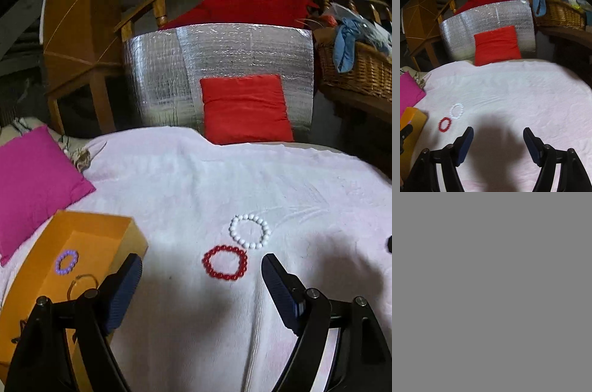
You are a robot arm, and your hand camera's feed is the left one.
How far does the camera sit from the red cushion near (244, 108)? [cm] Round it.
74 centimetres.

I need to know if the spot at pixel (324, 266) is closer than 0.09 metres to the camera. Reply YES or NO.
NO.

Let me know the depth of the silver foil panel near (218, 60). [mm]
755 millimetres.

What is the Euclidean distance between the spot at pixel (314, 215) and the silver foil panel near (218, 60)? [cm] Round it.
87 centimetres.

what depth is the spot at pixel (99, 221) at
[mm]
270 millimetres.

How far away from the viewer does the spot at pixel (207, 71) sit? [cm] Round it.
80 centimetres.

